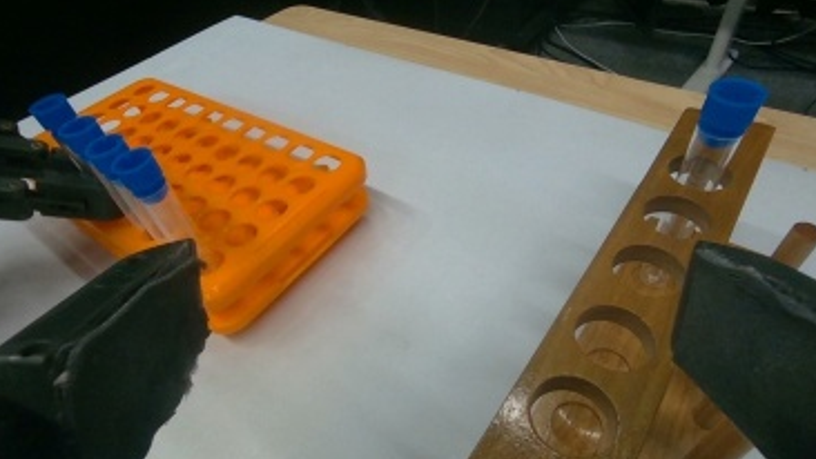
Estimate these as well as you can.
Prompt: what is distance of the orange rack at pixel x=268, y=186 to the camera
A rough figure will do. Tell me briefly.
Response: 28cm from the camera.

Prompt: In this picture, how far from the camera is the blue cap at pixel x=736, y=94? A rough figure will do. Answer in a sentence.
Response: That's 16cm.

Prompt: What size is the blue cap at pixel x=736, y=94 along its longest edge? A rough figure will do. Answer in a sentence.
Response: My estimate is 2cm.

